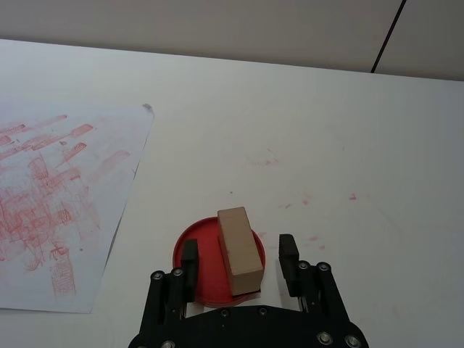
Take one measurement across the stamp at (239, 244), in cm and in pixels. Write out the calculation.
Real span ~ 5.1 cm
Opposite edges: (231, 209), (250, 292)
Apparent span = sqrt((250 - 231)**2 + (292 - 209)**2) = 85 px
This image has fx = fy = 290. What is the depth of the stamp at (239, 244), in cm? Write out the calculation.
Depth = focal length * real span / apparent span = 290 * 5.1 / 85 = 17.4 cm
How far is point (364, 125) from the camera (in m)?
0.303
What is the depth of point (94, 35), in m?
0.384
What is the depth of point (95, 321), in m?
0.175
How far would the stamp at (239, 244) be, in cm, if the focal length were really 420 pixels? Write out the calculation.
Depth = focal length * real span / apparent span = 420 * 5.1 / 85 = 25.2 cm
